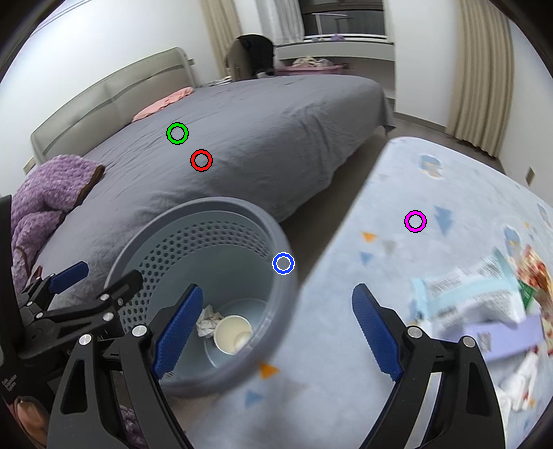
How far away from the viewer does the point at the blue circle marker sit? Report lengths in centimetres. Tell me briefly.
Estimated at 20.1 centimeters.
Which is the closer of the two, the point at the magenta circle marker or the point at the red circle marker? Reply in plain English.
The point at the magenta circle marker, by the look of it.
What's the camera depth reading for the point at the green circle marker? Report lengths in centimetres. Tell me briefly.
About 56.7 centimeters from the camera.
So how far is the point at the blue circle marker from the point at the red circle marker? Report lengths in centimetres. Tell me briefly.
About 31.5 centimeters.
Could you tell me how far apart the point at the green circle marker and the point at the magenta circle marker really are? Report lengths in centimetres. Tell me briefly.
67.3 centimeters
